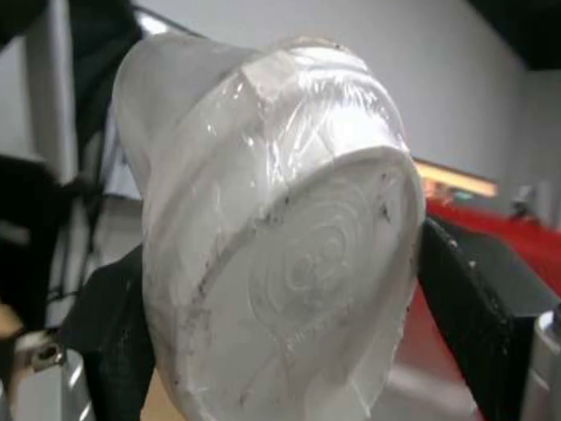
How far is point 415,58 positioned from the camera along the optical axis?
275.3 centimetres

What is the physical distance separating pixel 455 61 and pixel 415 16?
446 mm

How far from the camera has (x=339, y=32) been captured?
8.190 feet

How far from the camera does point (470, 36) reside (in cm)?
295.0

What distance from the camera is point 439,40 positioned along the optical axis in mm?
2795

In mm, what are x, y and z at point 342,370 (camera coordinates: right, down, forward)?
(20, 40, 132)

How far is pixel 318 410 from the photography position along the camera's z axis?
0.130 meters

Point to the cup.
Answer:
[280, 255]

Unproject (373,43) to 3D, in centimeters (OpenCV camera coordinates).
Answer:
(59.9, -81.9, 259.7)

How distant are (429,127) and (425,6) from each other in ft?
2.078

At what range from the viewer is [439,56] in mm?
2828

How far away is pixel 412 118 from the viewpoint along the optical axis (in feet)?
9.430

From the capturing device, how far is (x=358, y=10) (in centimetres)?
249.9
